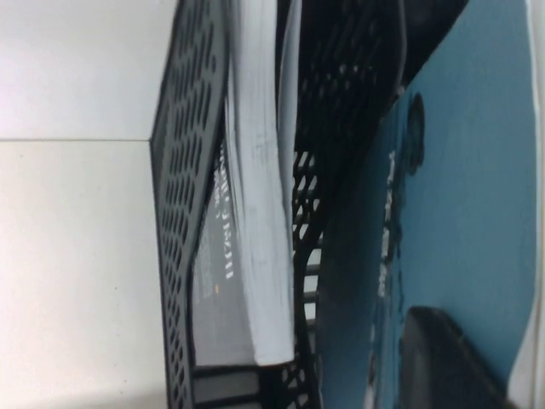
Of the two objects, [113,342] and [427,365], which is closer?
[427,365]

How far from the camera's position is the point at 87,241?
0.440m

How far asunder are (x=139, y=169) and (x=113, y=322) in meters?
0.140

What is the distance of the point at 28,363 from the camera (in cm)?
39.8

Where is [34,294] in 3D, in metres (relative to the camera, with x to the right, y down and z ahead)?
(-0.186, 0.062, 0.413)

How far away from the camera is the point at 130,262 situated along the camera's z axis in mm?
449

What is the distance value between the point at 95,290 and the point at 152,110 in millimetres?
166

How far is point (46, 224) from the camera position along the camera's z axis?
1.416ft

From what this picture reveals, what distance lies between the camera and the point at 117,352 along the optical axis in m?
0.424

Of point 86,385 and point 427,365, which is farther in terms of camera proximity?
point 86,385

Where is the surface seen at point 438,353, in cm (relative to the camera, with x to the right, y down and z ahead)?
(2.9, 2.3, 8.9)

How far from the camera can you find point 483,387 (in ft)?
0.259

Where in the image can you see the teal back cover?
[460, 196]

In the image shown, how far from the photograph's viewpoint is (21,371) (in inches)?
15.53

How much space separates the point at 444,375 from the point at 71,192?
417 mm

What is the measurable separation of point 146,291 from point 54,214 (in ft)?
0.328

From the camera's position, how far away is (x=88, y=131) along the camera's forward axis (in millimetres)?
465
